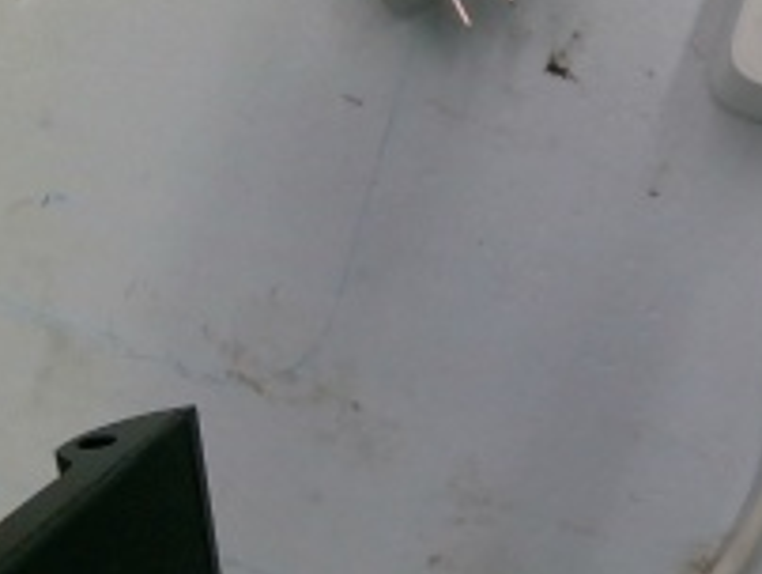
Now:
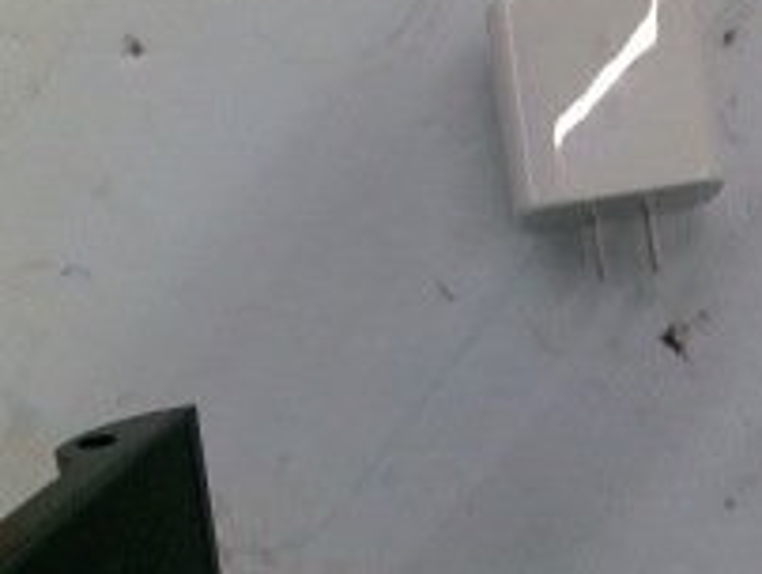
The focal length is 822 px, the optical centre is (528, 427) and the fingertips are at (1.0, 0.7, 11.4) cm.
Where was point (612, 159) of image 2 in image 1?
out of view
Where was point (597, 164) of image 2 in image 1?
out of view
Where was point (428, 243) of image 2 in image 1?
[322, 62]
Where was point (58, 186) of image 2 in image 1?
[10, 132]
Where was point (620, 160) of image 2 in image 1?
out of view
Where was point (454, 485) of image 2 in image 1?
[417, 261]
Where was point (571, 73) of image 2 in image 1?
out of view
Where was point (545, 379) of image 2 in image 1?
[460, 143]
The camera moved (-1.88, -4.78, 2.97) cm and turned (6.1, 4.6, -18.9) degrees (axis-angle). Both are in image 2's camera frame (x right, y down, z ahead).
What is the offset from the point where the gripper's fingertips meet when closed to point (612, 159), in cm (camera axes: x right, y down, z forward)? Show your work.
In image 1: out of view, so can't triangulate
Depth by eye ≈ 17.5 cm
Right of the camera = (x - centre x) × depth / focal length = (612 - 528) × 17.5 / 822 = 1.8 cm
Down from the camera = (y - centre y) × depth / focal length = (159 - 427) × 17.5 / 822 = -5.7 cm
Offset = (right, down, depth) - fingertips = (1.8, -5.7, 17.5) - (1.0, 0.7, 11.4) = (0.8, -6.4, 6.1) cm
Is that point where the fingertips would close? no
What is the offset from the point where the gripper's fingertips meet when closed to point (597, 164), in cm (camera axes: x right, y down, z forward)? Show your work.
In image 1: out of view, so can't triangulate
Depth by eye ≈ 17.5 cm
Right of the camera = (x - centre x) × depth / focal length = (597 - 528) × 17.5 / 822 = 1.5 cm
Down from the camera = (y - centre y) × depth / focal length = (164 - 427) × 17.5 / 822 = -5.6 cm
Offset = (right, down, depth) - fingertips = (1.5, -5.6, 17.5) - (1.0, 0.7, 11.4) = (0.5, -6.3, 6.1) cm
Is that point where the fingertips would close? no
